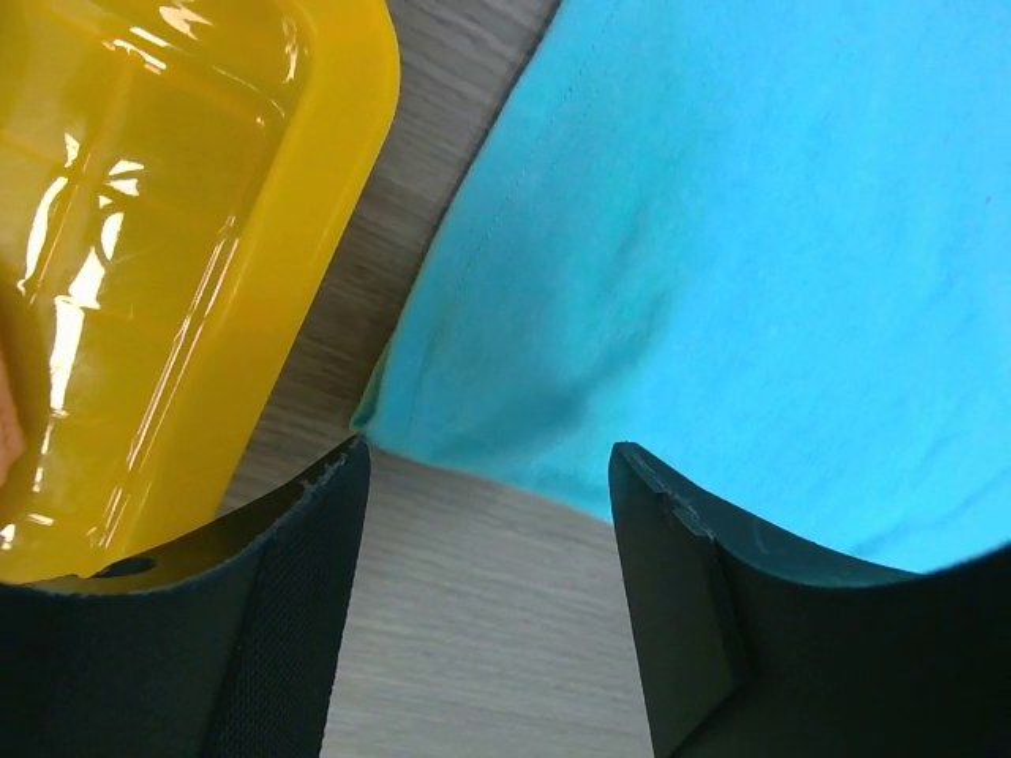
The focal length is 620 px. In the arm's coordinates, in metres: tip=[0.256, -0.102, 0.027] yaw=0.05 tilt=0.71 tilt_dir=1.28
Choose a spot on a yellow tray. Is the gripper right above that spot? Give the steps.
Yellow tray: pixel (191, 142)
Spot straight below the gripper: (476, 438)
Gap right in the image: about -0.063 m
Gap up in the image: about 0.071 m
Image right, in the arm's axes = (cos(yaw), sin(yaw)) = (cos(0.05), sin(0.05)) = (0.999, 0.050)
Image up, in the arm's axes = (-sin(yaw), cos(yaw)) = (-0.050, 0.999)
Move = gap right * image right + gap up * image up = -0.063 * (0.999, 0.050) + 0.071 * (-0.050, 0.999) = (-0.066, 0.068) m
New position = tip + move = (0.256, -0.102) + (-0.066, 0.068) = (0.190, -0.034) m
Length of the move = sqrt((-0.066)^2 + 0.068^2) = 0.095 m
Lined up (within 0.02 m)? 0.095 >= 0.02, so no
